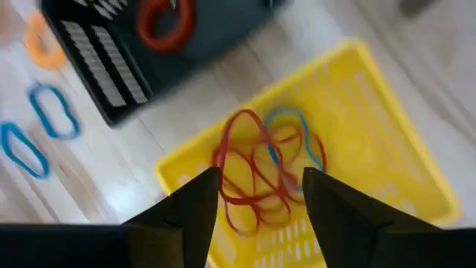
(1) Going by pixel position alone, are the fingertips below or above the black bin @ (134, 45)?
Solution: Below
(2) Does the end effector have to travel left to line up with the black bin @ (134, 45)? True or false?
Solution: True
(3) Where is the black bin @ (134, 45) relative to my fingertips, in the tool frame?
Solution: 10.6 centimetres to the left, 5.6 centimetres up and 13.9 centimetres forward
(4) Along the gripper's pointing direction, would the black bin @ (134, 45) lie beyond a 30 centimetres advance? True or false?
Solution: False
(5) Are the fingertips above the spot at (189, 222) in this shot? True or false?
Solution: True
